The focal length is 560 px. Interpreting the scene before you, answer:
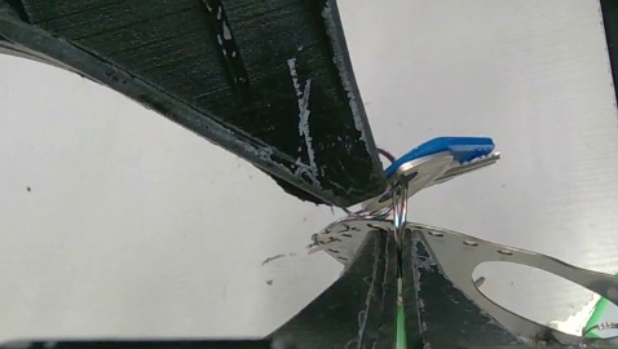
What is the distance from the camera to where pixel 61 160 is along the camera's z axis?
550 millimetres

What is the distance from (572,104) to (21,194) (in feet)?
1.581

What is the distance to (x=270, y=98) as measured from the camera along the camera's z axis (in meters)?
0.123

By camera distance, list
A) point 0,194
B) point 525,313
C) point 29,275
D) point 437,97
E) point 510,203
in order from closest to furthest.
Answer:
1. point 525,313
2. point 510,203
3. point 437,97
4. point 29,275
5. point 0,194

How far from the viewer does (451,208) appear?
33.9 cm

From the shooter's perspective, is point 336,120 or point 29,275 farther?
point 29,275

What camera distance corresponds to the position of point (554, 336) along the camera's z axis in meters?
0.278

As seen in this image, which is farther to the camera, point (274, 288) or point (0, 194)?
point (0, 194)

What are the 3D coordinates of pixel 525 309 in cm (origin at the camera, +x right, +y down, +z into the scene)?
(11.8, 7.4, 29.3)

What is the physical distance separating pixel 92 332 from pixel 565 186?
35.4 cm

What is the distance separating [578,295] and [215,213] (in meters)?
0.263

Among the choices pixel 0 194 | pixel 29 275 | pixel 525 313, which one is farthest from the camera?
pixel 0 194

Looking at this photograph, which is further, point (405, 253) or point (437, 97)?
point (437, 97)

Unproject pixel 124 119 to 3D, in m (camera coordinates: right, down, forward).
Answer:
(-0.160, -0.049, 0.532)

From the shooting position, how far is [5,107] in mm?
629

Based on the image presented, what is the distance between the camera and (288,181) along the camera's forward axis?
0.127m

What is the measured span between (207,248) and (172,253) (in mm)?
32

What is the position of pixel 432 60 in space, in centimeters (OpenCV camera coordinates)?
(8.8, -8.2, 39.2)

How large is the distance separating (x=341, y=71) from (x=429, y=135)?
0.256 m

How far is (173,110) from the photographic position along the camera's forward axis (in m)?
0.119

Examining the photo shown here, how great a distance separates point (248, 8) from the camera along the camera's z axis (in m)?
0.119

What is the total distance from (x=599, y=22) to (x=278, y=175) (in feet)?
0.997

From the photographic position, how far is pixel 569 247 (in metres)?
0.294
